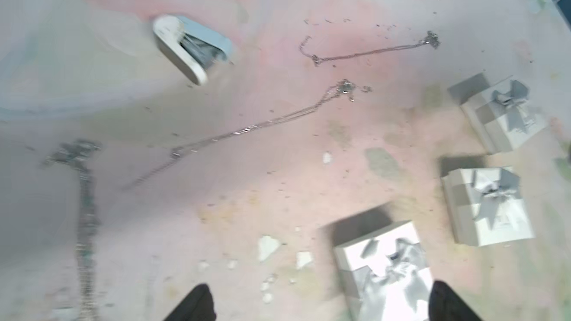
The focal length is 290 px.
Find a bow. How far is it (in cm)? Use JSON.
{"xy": [521, 120], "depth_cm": 35.5}
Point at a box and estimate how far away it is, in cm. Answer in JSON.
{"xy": [382, 262], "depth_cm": 25.3}
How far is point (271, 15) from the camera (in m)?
0.340
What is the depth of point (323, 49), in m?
0.347
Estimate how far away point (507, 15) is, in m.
0.489
